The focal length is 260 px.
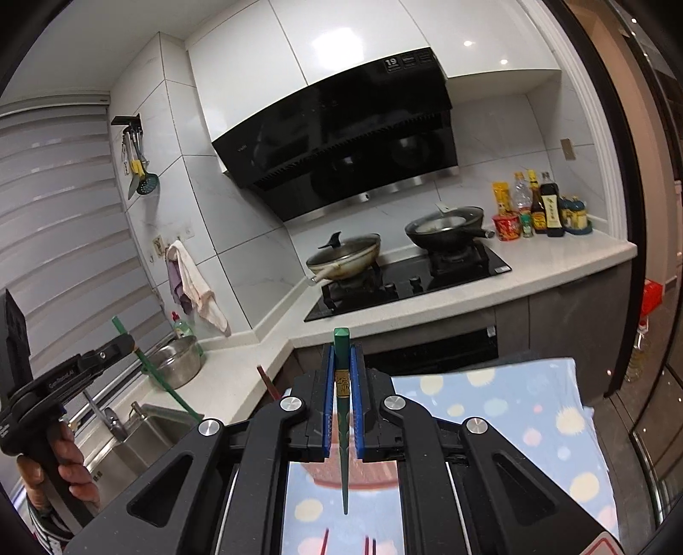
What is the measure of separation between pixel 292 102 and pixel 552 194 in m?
1.03

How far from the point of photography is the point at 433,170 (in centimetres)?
103.6

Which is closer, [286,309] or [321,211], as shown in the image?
[286,309]

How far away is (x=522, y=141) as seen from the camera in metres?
0.93

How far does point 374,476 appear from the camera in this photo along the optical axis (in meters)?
0.33

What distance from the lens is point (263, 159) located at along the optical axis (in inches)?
35.90

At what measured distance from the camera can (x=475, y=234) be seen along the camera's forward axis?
69.1cm

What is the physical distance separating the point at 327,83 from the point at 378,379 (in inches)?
36.93

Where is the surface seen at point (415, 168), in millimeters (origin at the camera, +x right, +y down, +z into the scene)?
(316, -514, 1038)

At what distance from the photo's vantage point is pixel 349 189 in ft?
3.75

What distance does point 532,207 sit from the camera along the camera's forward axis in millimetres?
889

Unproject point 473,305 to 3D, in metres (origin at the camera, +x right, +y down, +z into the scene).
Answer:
(0.375, 0.053, 0.699)

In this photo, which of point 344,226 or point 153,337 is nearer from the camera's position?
point 153,337

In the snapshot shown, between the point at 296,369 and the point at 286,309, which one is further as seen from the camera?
the point at 286,309

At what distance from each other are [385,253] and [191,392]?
1055 millimetres

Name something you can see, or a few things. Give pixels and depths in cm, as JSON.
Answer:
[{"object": "pink container", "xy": [354, 474], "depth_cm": 33.4}]

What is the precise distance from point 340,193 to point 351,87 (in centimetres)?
51.9

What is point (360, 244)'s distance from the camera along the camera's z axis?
3.320 ft
